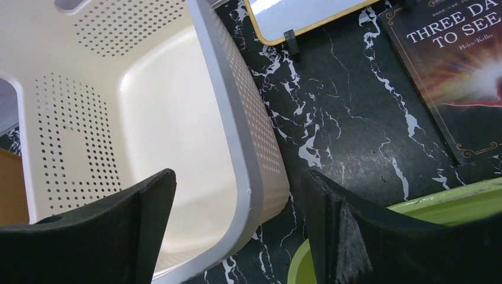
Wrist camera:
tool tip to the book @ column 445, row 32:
32 centimetres
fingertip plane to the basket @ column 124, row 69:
32 centimetres
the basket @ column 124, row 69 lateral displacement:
22 centimetres to the left
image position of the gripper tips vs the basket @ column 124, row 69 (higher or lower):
lower
